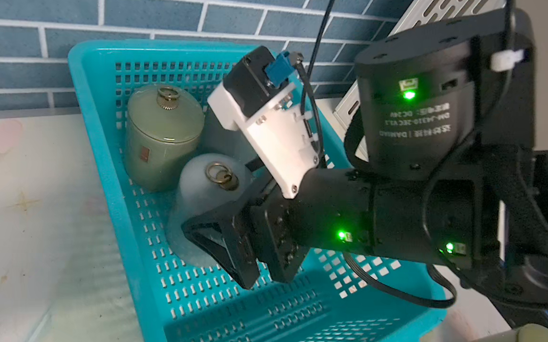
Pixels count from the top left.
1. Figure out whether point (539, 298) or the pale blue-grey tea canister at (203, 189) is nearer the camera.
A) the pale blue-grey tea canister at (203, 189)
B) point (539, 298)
B
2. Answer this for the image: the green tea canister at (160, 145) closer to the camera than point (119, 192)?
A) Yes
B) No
B
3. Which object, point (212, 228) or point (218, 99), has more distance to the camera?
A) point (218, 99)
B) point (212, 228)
B
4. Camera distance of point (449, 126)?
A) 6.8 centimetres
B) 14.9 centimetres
B
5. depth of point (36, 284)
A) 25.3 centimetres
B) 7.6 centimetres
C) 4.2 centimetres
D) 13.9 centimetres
A
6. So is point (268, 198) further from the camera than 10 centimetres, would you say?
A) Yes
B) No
A
